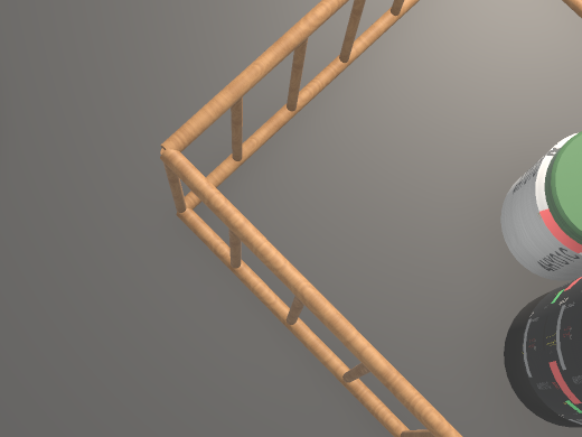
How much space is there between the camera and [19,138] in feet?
2.011

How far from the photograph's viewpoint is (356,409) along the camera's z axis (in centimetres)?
58.4

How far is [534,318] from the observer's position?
54.8 centimetres

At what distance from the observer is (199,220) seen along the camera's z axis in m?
0.596

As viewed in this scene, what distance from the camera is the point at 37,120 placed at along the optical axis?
2.023 feet

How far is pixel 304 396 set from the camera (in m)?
0.584

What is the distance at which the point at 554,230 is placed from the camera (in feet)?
1.750

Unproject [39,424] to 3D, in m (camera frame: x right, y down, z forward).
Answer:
(-0.155, 0.127, 0.572)

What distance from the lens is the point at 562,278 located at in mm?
596

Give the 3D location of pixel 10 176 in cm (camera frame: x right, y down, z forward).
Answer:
(-18.2, -2.7, 60.7)

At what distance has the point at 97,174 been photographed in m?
0.610
